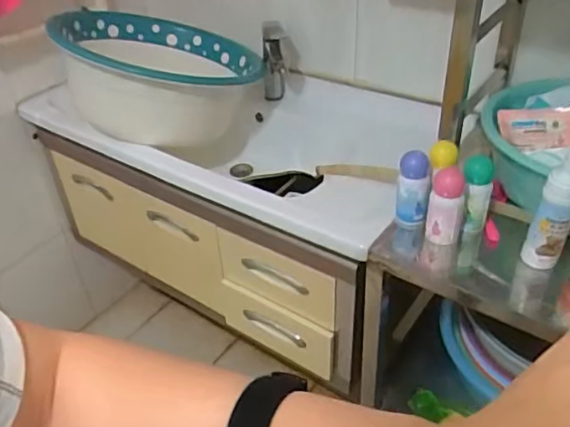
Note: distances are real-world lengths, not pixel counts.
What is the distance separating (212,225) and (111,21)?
2.130 ft

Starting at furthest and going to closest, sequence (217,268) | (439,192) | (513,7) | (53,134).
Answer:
(53,134) > (217,268) > (513,7) > (439,192)

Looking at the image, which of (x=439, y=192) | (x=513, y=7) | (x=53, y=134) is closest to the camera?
(x=439, y=192)

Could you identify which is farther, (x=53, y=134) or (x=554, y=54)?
(x=53, y=134)

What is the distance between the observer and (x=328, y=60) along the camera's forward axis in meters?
1.57

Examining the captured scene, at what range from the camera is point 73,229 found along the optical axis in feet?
5.36

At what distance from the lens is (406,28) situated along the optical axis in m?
1.27

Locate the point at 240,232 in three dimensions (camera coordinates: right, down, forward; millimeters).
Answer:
(-91, 39, 1123)

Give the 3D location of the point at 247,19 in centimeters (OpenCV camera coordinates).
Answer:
(-10.4, -53.8, 151.4)

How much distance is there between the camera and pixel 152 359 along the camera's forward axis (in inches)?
11.74

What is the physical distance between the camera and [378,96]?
4.312 ft

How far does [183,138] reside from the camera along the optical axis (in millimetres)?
1210

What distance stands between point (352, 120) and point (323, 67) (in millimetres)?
338

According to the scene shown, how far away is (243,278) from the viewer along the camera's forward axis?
1.20m

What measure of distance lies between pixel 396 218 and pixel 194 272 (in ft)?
1.86

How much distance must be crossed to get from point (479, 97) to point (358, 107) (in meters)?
0.39

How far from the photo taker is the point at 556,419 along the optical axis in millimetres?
190

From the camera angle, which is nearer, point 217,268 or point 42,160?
point 217,268

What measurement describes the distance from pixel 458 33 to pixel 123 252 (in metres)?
1.01

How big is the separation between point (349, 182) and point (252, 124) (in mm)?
463

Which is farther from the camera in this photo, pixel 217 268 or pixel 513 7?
pixel 217 268

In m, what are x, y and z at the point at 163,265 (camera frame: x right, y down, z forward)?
(-0.309, 0.133, 1.373)

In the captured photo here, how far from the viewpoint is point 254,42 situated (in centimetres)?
161.6
